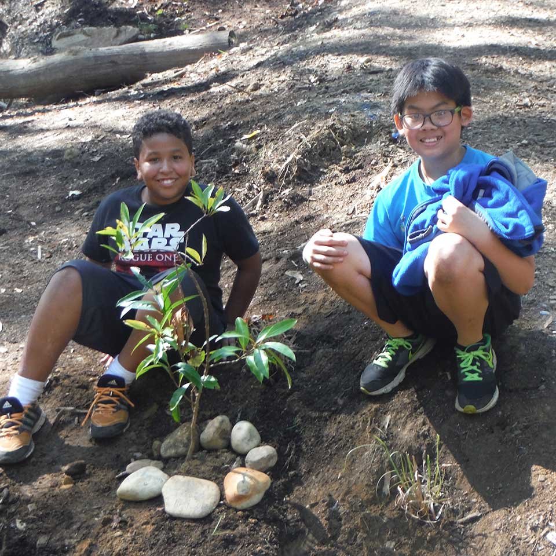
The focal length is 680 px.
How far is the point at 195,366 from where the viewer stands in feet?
8.34

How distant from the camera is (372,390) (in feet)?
9.23

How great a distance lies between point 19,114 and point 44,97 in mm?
774

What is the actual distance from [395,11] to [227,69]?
7.07 feet

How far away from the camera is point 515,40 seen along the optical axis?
6.76 m

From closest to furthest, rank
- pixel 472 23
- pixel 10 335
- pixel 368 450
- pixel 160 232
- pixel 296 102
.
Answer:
pixel 368 450 < pixel 160 232 < pixel 10 335 < pixel 296 102 < pixel 472 23

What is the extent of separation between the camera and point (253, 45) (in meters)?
8.32

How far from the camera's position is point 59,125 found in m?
7.08

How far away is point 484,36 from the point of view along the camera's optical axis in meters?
6.92

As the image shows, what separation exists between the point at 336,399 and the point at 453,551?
790 millimetres

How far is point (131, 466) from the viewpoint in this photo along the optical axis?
275 centimetres

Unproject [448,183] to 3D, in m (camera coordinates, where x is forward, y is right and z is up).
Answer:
(2.63, 0.66, 0.36)

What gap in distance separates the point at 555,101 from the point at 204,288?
12.3 ft

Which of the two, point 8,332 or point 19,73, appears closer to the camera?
point 8,332

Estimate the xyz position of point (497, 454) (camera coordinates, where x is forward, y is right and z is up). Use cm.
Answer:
(254, 81, -65)

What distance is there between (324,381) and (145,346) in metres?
0.80

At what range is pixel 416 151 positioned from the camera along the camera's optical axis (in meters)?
2.81

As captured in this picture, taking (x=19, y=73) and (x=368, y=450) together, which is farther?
(x=19, y=73)

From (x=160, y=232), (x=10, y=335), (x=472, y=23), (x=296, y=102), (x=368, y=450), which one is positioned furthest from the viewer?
(x=472, y=23)

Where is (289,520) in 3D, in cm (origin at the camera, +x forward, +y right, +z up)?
(252, 4, -89)

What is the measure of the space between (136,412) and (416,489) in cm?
131

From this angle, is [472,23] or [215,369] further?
[472,23]

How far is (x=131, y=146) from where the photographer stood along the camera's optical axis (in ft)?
20.1
